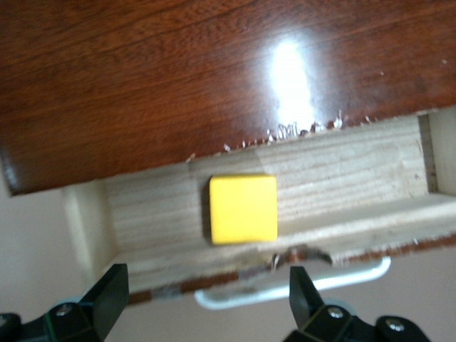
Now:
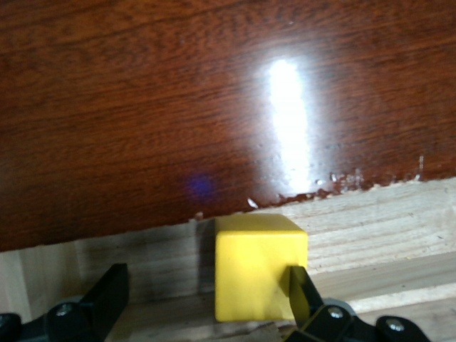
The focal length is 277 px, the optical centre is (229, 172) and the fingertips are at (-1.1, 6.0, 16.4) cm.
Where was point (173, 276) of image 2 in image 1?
[182, 223]
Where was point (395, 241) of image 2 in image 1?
[357, 191]
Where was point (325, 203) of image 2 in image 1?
[298, 162]
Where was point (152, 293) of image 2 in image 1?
[167, 237]
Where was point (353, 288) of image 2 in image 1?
[318, 223]
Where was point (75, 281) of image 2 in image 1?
[112, 230]
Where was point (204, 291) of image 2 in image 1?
[206, 234]
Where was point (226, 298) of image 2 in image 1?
[219, 227]
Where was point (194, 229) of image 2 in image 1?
[197, 186]
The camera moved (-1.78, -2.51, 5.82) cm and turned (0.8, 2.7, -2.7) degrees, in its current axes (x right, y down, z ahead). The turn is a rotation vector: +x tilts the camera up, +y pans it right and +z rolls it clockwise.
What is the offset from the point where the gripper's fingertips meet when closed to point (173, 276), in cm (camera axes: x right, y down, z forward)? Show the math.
In image 1: (182, 223)
Lens distortion: small
Corrected for the turn = (182, 223) rotated by (-0.8, -2.7, 2.7) degrees = (166, 225)
Shift in y = 225 - 276 = -51 px
Pixels from centre = 225 - 172 = 53 px
Depth = (focal length * move down - pixels from centre * move ahead) / shift = (277 * (-2.51) - 53 * 5.82) / (-51) = (-695.27 - 308.46) / (-51) = -1003.73 / (-51) = 19.7 cm
Right of the camera = (x - centre x) * depth / focal length = (173 - 229) * 19.7 / 277 = -4.0 cm
Down from the camera = (y - centre y) * depth / focal length = (276 - 172) * 19.7 / 277 = 7.4 cm
Offset = (right, down, depth) - fingertips = (-4.0, 7.4, 19.7) - (-1.1, 6.0, 16.4) = (-2.9, 1.4, 3.3) cm
Between the fingers? no
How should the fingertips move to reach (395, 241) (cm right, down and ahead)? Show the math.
In image 1: (357, 191)
Lens distortion: small
Corrected for the turn = (357, 191) rotated by (-0.8, -2.7, 2.7) degrees = (341, 200)
Shift in x = 341 - 395 = -54 px
Pixels from centre = 341 - 229 = 112 px
Depth = (focal length * move right - pixels from centre * move ahead) / shift = (277 * (-1.78) - 112 * 5.82) / (-54) = (-493.06 - 651.84) / (-54) = -1144.9 / (-54) = 21.2 cm
Right of the camera ≈ 12.9 cm
Down from the camera ≈ 5.4 cm
Offset = (right, down, depth) - fingertips = (12.9, 5.4, 21.2) - (-1.1, 6.0, 16.4) = (14.0, -0.6, 4.8) cm
Between the fingers? no
